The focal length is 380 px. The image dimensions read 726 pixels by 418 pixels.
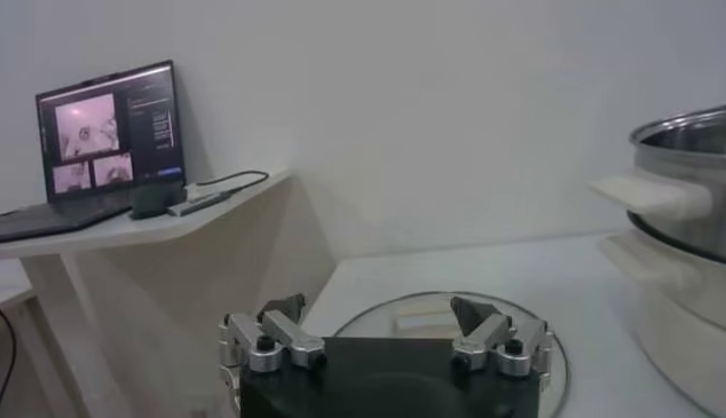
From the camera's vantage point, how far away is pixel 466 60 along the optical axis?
2.094 feet

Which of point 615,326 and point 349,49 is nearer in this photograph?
point 615,326

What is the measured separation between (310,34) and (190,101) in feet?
0.962

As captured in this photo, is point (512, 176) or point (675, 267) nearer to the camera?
point (675, 267)

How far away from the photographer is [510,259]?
630mm

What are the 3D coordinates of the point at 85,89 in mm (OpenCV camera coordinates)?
(-600, -257, 809)

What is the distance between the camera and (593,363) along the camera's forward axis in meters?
0.387

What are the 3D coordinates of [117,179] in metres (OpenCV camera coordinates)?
(-0.516, -0.062, 0.788)

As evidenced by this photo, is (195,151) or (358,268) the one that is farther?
(195,151)

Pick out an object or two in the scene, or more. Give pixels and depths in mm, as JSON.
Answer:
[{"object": "cover", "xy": [431, 318], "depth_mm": 411}]

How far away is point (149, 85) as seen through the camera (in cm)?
76.7

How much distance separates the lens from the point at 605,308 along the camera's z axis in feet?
1.521

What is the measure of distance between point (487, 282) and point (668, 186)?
1.095ft

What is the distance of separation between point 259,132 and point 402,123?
0.290m

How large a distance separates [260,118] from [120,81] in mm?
315

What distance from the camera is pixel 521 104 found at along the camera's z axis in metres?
0.637

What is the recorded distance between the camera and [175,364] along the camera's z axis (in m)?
1.000

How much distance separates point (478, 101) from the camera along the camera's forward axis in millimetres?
651
